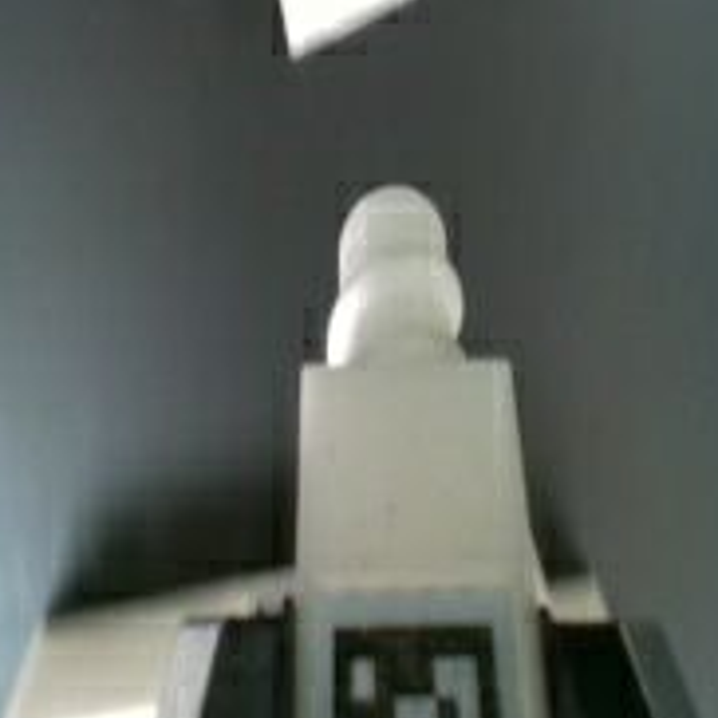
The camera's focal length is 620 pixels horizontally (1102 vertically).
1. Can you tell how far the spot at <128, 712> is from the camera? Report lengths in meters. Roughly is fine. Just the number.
0.19
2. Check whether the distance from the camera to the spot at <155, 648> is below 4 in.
Nope
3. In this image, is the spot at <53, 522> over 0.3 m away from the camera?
Nope
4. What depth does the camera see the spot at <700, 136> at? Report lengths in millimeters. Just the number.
186
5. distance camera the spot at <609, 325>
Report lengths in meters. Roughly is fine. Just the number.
0.20
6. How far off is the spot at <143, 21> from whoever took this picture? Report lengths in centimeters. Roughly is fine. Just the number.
17
